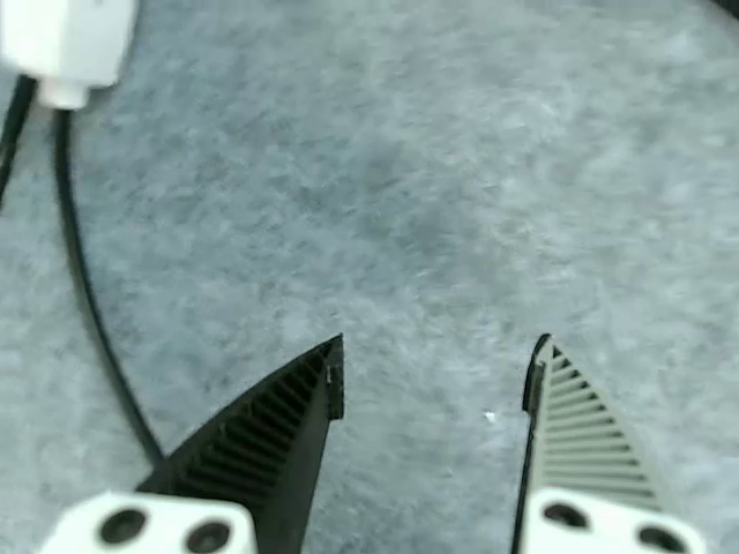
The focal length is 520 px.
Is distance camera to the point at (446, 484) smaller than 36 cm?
Yes
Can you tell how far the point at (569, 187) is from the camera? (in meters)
0.144 m
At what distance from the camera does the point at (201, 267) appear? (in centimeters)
16.2 cm
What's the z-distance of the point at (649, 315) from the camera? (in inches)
5.7 in
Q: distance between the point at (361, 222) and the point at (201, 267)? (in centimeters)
5.2 cm
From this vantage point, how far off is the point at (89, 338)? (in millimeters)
170 mm
